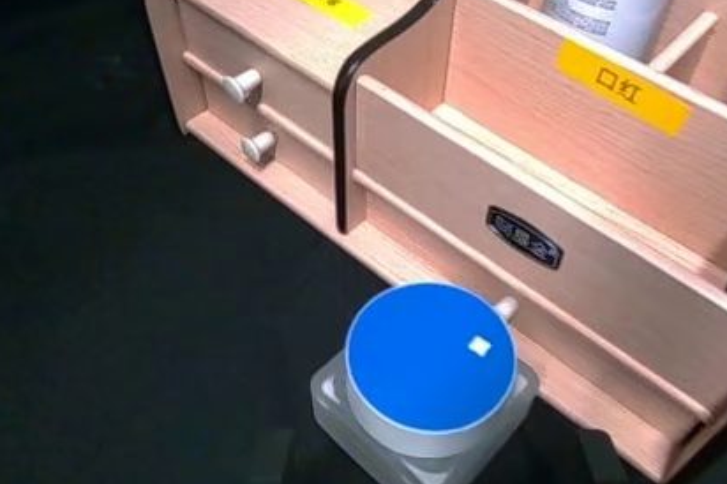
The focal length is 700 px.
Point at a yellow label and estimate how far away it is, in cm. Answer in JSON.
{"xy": [622, 87], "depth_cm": 23.9}
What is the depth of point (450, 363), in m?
0.217
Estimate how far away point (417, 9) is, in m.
0.259
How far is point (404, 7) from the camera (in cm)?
28.8
